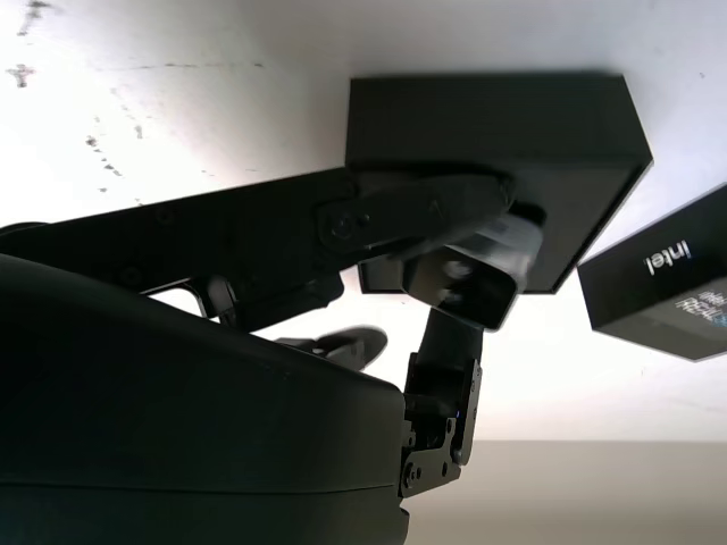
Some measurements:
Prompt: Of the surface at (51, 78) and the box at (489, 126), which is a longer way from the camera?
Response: The surface at (51, 78).

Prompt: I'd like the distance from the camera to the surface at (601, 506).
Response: 55.4 cm.

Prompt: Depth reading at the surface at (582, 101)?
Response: 13.4 cm.

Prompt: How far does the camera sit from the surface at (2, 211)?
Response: 21.3 cm.

